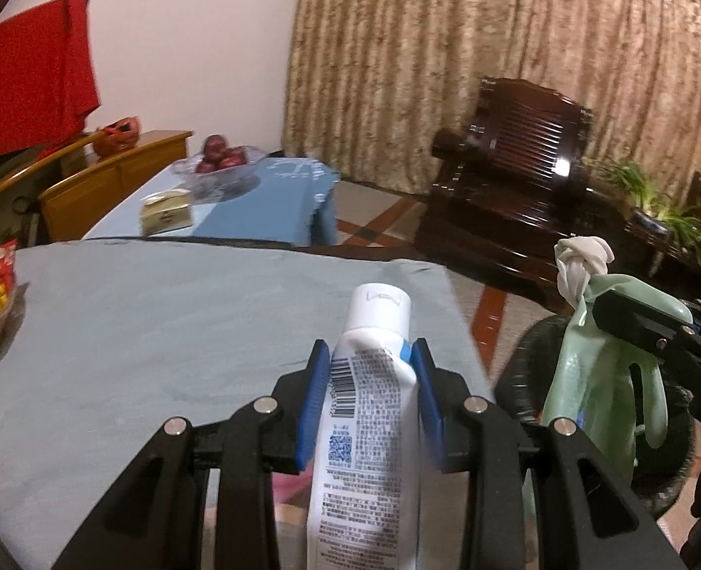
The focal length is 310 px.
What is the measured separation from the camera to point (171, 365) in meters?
0.313

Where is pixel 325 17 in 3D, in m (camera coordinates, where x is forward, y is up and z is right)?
(1.661, 2.036, -0.238)

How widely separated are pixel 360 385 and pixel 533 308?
53.59 inches

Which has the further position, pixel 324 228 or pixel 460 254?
pixel 460 254

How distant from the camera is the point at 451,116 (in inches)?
67.91

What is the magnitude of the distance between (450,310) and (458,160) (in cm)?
105.4

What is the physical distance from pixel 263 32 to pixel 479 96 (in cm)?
162.0

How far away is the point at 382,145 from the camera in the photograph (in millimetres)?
2071

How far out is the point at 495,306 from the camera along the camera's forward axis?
1.198 m

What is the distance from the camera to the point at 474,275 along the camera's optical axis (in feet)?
4.492

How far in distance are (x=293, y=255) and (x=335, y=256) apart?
0.071m

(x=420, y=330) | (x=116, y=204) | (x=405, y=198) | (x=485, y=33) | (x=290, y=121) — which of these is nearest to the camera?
(x=420, y=330)

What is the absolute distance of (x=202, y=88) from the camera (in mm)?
1475

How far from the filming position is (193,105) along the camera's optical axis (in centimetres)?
148.1

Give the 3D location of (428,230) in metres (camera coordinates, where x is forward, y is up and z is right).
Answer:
(1.359, 0.250, 0.358)

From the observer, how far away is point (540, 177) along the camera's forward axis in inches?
55.32

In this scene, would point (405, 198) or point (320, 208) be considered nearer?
point (320, 208)

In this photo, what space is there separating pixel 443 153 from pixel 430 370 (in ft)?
4.211

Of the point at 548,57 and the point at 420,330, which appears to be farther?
the point at 548,57

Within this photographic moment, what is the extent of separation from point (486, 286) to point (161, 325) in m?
1.305

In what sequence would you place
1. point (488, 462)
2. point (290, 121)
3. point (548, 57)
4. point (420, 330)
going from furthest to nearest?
1. point (290, 121)
2. point (548, 57)
3. point (420, 330)
4. point (488, 462)

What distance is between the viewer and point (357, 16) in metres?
1.563

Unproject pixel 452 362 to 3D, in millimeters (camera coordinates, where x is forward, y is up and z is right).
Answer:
(335, -91, 118)
